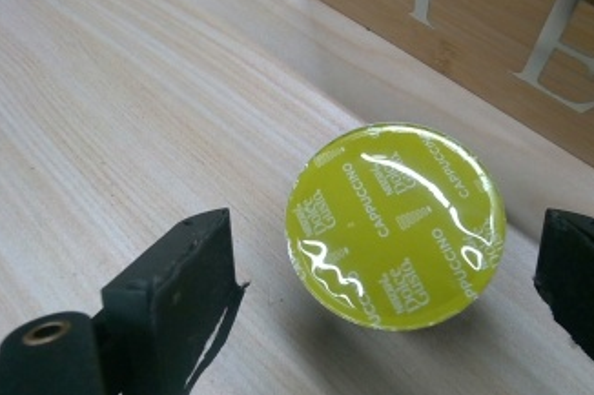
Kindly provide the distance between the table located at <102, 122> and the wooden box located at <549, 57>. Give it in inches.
6.5 inches
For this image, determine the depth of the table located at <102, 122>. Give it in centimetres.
16.1 centimetres
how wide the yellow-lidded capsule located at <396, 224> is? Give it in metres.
0.051 metres
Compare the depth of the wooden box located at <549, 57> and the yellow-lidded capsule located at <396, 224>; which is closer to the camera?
The yellow-lidded capsule
